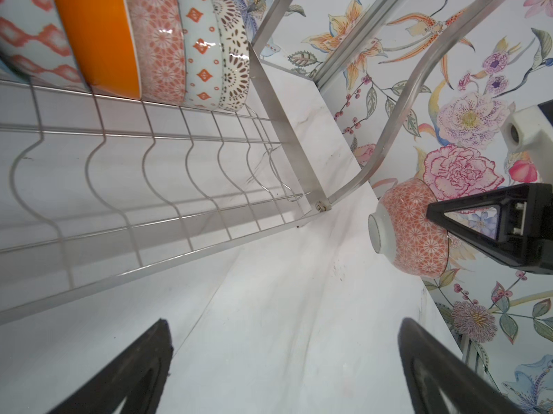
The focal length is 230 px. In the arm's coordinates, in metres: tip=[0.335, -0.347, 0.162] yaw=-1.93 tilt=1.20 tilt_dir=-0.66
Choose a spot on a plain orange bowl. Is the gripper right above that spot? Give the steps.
Plain orange bowl: pixel (96, 23)
Going straight down, the gripper lands at: (172, 361)
Gap right in the picture ≈ -0.131 m
Gap up in the picture ≈ 0.175 m
Picture right, in the arm's axes = (cos(yaw), sin(yaw)) = (cos(-1.93), sin(-1.93)) = (-0.352, -0.936)
Picture up, in the arm's axes = (-sin(yaw), cos(yaw)) = (0.936, -0.352)
Move = gap right * picture right + gap up * picture up = -0.131 * (-0.352, -0.936) + 0.175 * (0.936, -0.352) = (0.210, 0.061) m
Goal = tip + move = (0.335, -0.347) + (0.210, 0.061) = (0.545, -0.286) m
Distance to move = sqrt(0.210^2 + 0.061^2) = 0.219 m
Lined up (within 0.02 m)? 0.219 >= 0.02, so no
